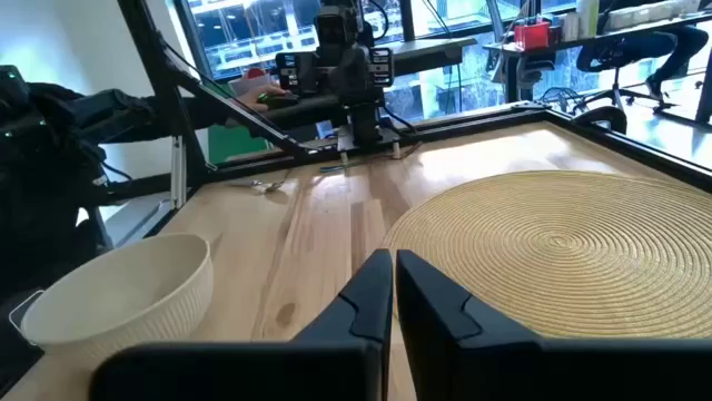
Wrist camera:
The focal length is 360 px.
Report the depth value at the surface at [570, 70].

325.3 centimeters

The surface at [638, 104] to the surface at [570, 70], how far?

73.5 centimeters

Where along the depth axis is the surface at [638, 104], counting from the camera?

332.1 centimeters

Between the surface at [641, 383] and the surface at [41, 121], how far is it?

95.5 centimeters

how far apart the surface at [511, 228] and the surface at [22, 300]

51.4 centimeters

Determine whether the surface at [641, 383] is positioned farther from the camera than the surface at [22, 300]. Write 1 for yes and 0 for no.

0

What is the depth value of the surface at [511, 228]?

40.5 centimeters

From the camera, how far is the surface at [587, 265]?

32.8 centimeters

